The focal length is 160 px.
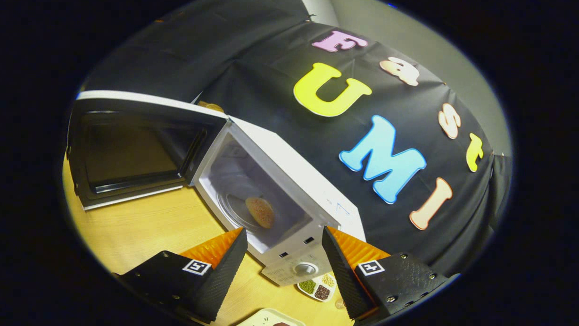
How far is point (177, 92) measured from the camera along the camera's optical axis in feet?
1.784

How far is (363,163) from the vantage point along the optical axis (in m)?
0.587

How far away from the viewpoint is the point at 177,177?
0.293m

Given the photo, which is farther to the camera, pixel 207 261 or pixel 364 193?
pixel 364 193

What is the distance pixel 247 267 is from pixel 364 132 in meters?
0.681

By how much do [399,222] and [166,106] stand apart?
0.885m

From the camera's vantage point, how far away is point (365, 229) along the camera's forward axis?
1.852 ft

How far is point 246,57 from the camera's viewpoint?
648 millimetres

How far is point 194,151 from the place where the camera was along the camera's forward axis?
0.302 meters

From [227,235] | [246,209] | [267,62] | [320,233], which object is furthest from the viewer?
[267,62]

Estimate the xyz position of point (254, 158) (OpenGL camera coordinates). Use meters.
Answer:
(-0.068, 0.010, -0.289)

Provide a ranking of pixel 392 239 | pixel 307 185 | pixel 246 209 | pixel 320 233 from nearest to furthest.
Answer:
1. pixel 320 233
2. pixel 307 185
3. pixel 246 209
4. pixel 392 239

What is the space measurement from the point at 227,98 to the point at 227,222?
69.2 centimetres

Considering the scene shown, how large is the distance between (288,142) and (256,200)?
0.349 meters

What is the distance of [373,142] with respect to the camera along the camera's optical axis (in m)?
0.573

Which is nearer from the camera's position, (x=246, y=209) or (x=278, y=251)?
(x=278, y=251)

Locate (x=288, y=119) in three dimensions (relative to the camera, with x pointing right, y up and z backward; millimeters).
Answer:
(-2, 228, -664)

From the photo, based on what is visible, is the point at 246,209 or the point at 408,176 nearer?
the point at 246,209

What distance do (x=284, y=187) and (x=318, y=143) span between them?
42.3 cm

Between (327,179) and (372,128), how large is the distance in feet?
1.069

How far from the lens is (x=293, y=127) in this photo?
660 millimetres

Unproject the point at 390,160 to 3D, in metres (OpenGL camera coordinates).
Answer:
(0.439, 0.015, -0.548)

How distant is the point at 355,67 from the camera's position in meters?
0.575
